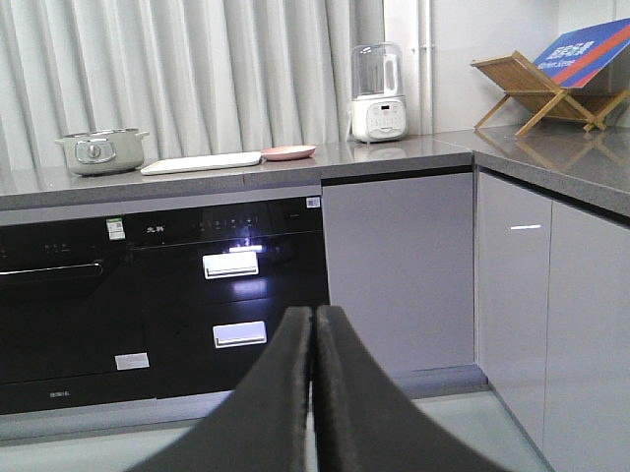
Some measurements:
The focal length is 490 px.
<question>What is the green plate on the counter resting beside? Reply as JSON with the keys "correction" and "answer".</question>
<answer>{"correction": "The plate is pink, not green.", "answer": "It rests beside a flat white board-like item."}</answer>
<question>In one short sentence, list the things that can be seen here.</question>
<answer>There is a metal pot, a flat white board, a pink plate, a white appliance, a wooden stand holding a blue and red item, a counter, cabinets and a dark gripper.</answer>
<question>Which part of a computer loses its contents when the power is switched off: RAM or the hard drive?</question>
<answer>RAM</answer>
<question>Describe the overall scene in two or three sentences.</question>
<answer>This looks like a simple, possibly simulated kitchen with a dark grey countertop above black and grey cabinet fronts. Several items sit along the counter in front of a pale, ridged backdrop. A dark gripper-like shape rises from the bottom of the view over a pale floor.</answer>
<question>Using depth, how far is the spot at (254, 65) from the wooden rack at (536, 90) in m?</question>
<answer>1.04 metres</answer>
